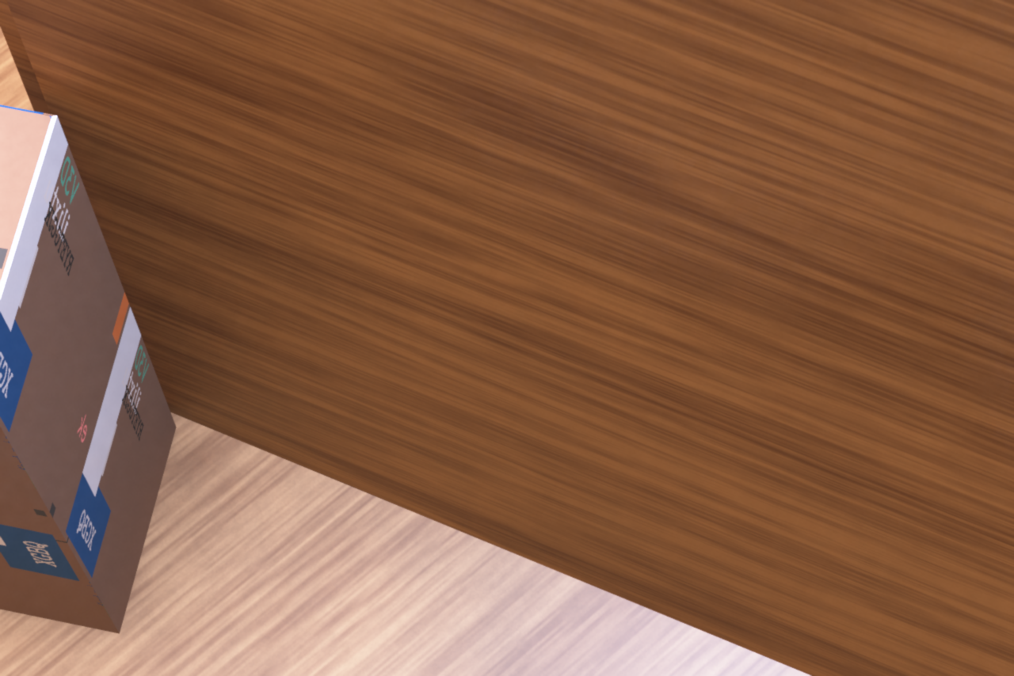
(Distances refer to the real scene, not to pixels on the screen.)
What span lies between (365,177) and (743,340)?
8.6cm

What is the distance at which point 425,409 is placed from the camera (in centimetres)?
65.1

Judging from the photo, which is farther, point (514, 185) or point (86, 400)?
point (86, 400)

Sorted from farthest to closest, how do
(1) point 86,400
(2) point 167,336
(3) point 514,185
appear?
(2) point 167,336
(1) point 86,400
(3) point 514,185

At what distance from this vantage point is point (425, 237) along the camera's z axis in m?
0.55

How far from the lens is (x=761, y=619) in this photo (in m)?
0.69

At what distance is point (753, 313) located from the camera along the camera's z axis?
50.9 centimetres

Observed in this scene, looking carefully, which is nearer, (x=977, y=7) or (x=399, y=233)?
(x=977, y=7)

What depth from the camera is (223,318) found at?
2.144ft

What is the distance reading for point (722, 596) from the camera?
0.69 meters

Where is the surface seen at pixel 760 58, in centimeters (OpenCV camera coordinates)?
(4.2, -4.6, 41.4)

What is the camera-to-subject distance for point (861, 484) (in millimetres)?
569

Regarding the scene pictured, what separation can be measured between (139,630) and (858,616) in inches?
8.36

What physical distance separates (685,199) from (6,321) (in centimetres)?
16.5

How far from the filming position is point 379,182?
52.8cm

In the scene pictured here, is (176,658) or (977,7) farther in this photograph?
(176,658)

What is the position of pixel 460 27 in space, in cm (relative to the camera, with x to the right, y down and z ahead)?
(-0.8, -5.6, 44.9)

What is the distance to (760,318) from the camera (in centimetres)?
51.0

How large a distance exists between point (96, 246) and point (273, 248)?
5.3 centimetres

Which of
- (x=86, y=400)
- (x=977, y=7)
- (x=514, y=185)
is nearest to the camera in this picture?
(x=977, y=7)

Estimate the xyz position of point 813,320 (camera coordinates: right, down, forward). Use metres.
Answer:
(0.061, -0.004, 0.499)

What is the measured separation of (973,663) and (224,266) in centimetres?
21.9

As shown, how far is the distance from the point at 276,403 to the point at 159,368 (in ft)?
0.13
